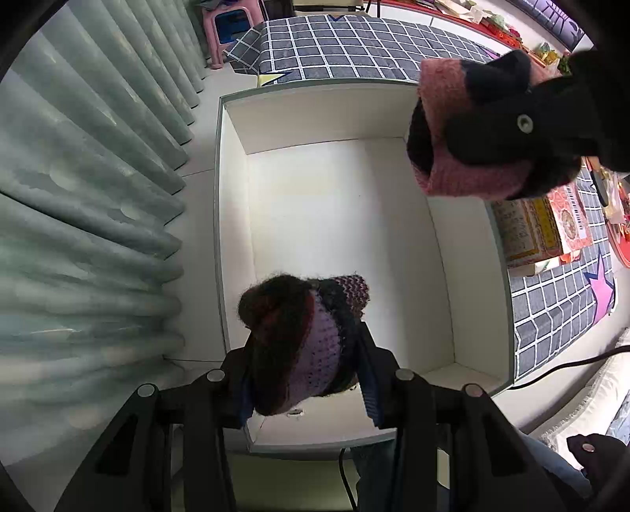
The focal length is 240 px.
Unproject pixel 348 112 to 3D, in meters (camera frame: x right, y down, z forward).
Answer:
(0.041, -0.161, 0.211)

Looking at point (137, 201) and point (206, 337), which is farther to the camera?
point (206, 337)

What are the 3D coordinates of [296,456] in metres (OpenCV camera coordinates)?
(-0.042, 0.648, 0.651)

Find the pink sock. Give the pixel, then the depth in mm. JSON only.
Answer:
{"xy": [453, 177], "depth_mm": 72}

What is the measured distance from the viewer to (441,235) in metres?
0.226

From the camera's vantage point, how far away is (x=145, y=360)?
0.579m

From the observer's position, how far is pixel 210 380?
72 mm

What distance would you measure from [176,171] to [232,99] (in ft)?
2.957

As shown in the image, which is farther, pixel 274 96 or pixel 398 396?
pixel 274 96

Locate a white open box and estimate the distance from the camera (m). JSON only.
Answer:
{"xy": [232, 221], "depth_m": 0.183}

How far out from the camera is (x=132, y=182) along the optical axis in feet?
1.747

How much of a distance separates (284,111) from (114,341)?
0.652m

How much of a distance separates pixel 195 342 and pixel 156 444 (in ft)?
2.775

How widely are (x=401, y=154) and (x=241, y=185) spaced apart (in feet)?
0.621

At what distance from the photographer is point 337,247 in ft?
0.785

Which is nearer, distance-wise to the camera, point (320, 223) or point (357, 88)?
point (357, 88)

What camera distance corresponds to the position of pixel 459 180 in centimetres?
7.1

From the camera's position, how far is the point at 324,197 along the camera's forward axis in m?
0.248

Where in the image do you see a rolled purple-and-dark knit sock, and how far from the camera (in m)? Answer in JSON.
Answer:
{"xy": [299, 339], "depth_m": 0.079}

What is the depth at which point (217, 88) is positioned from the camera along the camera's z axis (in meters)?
0.950
